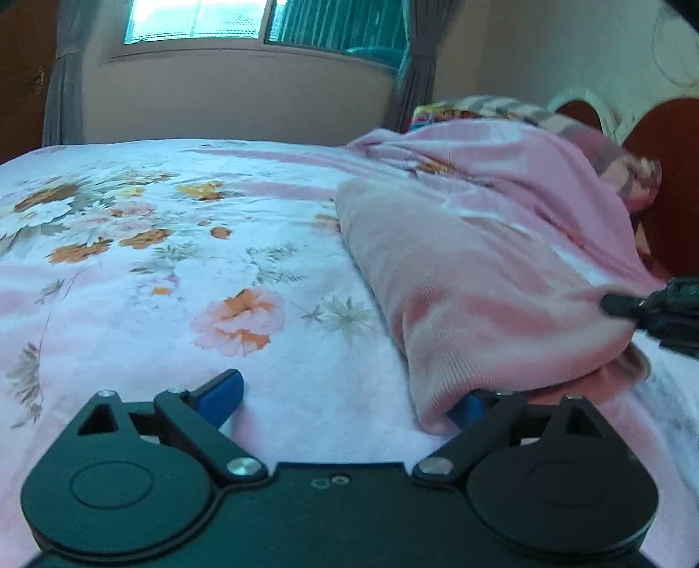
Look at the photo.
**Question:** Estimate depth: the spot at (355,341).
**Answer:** Around 17.4 cm.

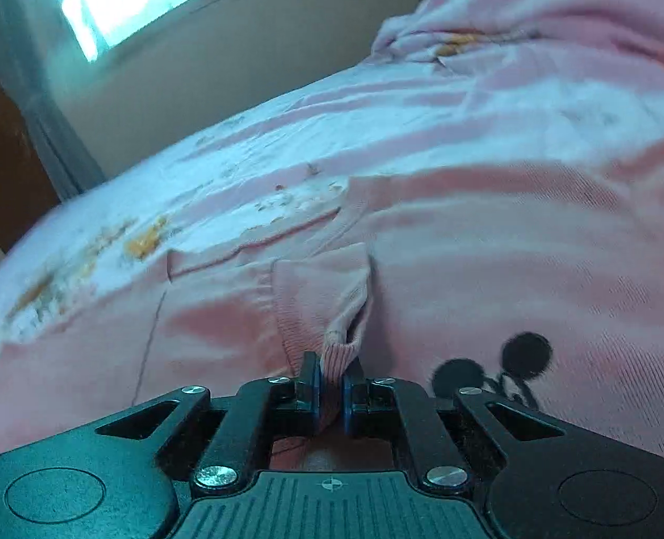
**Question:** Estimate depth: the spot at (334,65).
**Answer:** Around 138.3 cm.

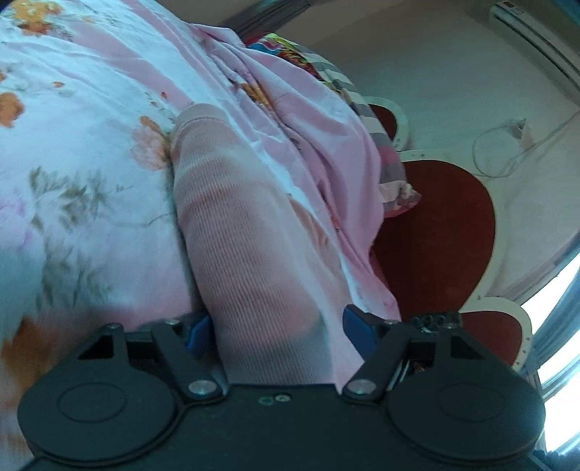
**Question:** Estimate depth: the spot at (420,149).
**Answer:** Around 102.8 cm.

